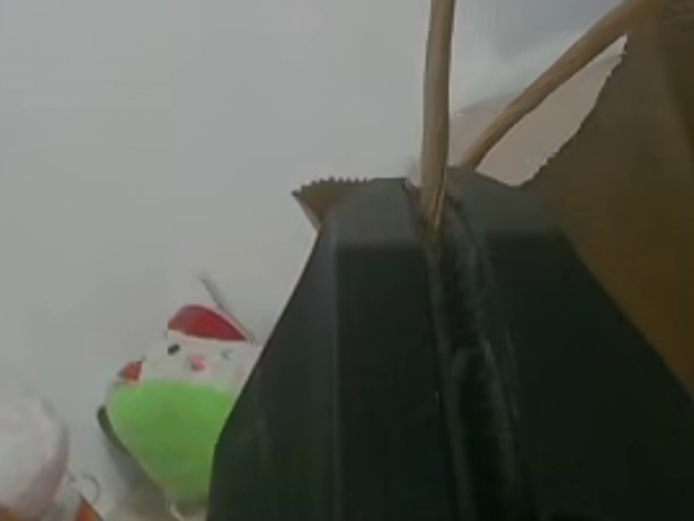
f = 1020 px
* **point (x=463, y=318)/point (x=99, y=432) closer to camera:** Point (x=463, y=318).
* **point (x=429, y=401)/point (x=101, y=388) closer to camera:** Point (x=429, y=401).
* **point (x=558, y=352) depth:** 6.8 centimetres.
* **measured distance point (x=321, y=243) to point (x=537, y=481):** 2.6 centimetres.
